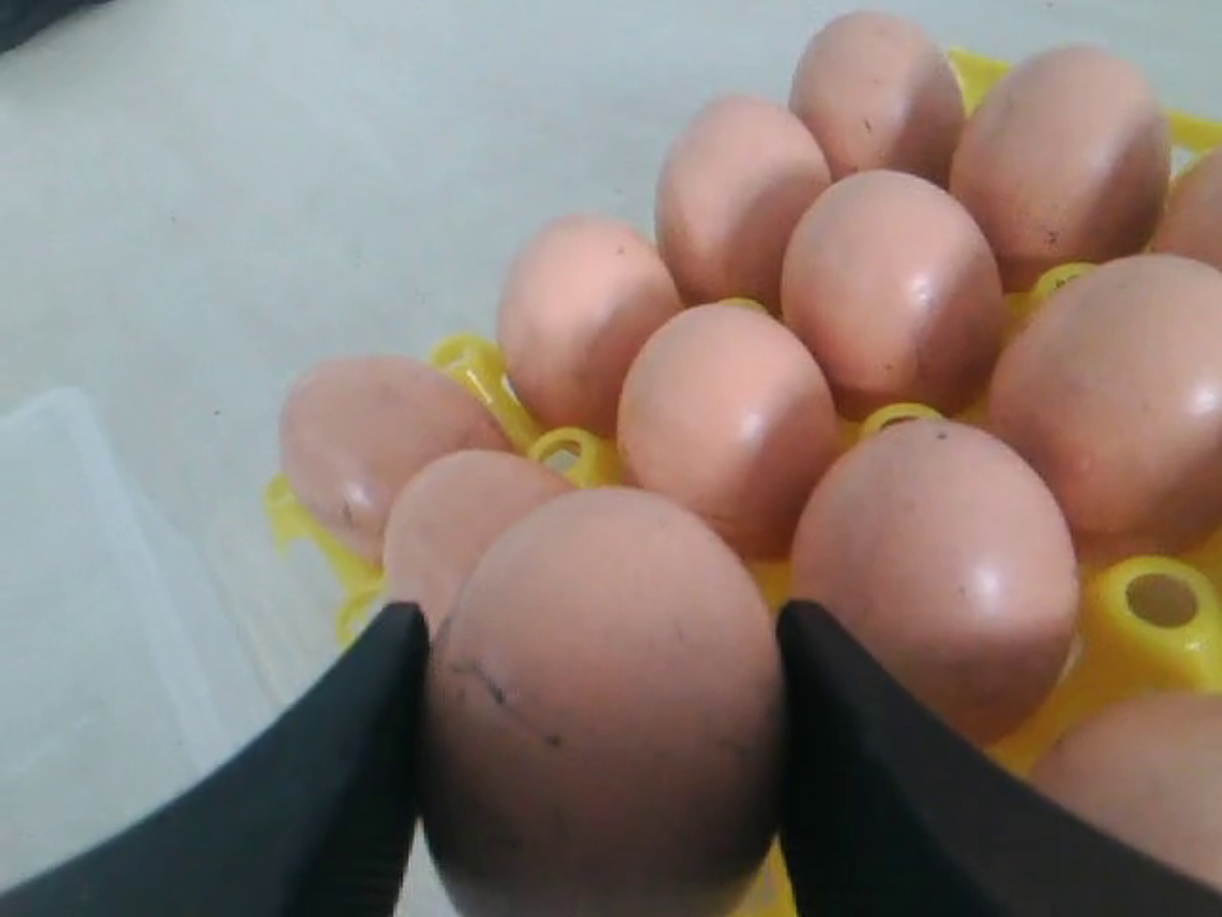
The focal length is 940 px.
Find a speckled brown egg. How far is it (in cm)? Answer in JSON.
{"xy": [602, 728], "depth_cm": 8.7}
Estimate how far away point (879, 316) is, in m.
0.176
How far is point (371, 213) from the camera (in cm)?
37.5
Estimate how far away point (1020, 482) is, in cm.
13.4
